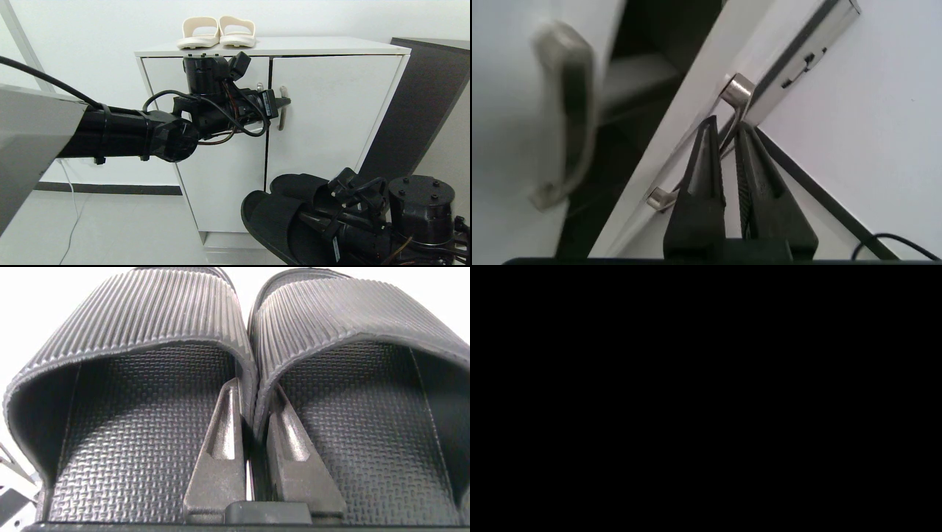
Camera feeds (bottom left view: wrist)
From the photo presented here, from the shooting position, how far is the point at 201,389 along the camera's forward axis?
117 mm

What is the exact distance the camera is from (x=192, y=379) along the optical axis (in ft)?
0.383
